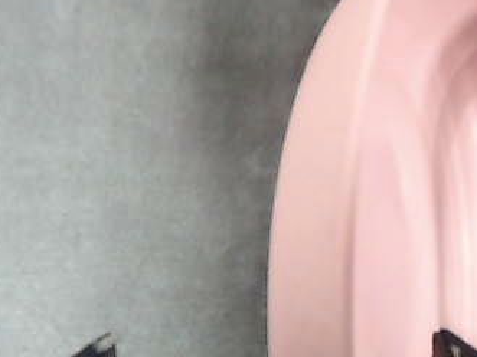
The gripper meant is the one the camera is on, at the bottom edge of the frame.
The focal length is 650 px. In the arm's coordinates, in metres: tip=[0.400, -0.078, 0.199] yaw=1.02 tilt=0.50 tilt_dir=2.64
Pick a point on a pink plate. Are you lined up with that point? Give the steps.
Pink plate: pixel (397, 242)
Going straight down, the gripper lands at: (284, 348)
Error right in the picture ≈ 0.039 m
Error up in the picture ≈ 0.029 m
Picture right, in the arm's axes = (cos(yaw), sin(yaw)) = (cos(1.02), sin(1.02)) = (0.523, 0.852)
Picture up, in the arm's axes = (-sin(yaw), cos(yaw)) = (-0.852, 0.523)
Move = error right × picture right + error up × picture up = 0.039 × (0.523, 0.852) + 0.029 × (-0.852, 0.523) = (-0.004, 0.048) m
New position = tip + move = (0.400, -0.078) + (-0.004, 0.048) = (0.396, -0.030) m
Distance to move = √((-0.004)² + 0.048²) = 0.048 m
Lined up (within 0.02 m)? 0.048 ≥ 0.02, so no
